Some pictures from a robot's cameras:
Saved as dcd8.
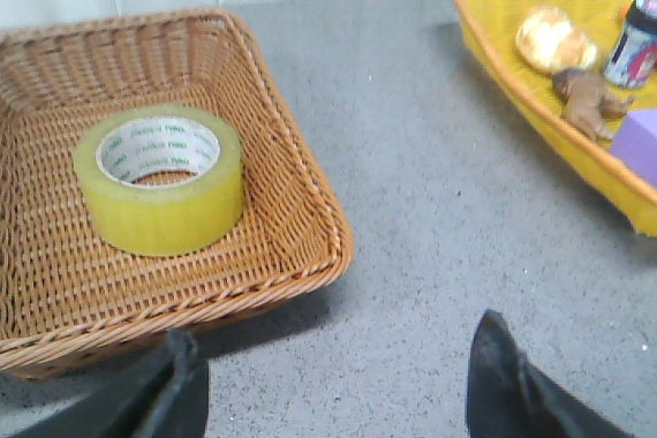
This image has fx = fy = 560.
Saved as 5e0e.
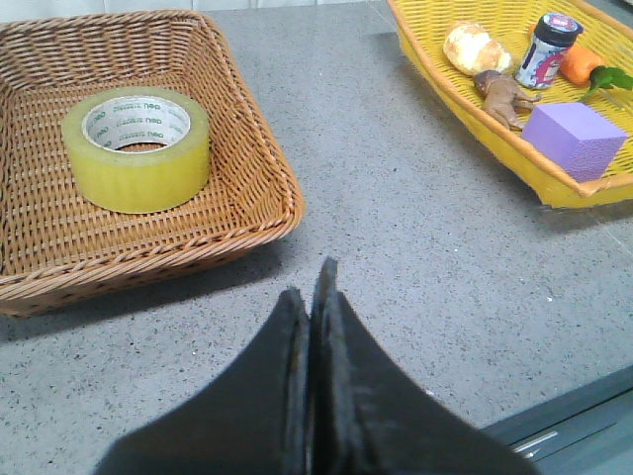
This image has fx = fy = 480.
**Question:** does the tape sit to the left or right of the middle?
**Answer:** left

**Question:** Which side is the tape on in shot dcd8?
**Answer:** left

